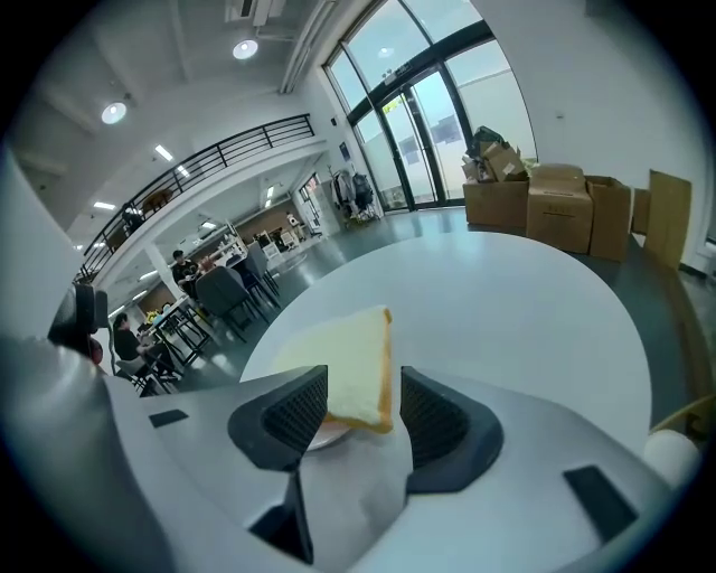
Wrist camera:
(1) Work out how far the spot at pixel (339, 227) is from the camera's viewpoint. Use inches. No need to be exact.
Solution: 192in
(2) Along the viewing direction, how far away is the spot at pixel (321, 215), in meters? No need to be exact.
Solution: 4.71m
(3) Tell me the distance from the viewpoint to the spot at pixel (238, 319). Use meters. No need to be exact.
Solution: 2.09m
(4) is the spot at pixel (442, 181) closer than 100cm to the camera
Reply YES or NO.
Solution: NO
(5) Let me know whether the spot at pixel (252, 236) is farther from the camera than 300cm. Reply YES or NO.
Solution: YES
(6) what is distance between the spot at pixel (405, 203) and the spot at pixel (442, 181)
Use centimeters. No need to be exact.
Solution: 106cm
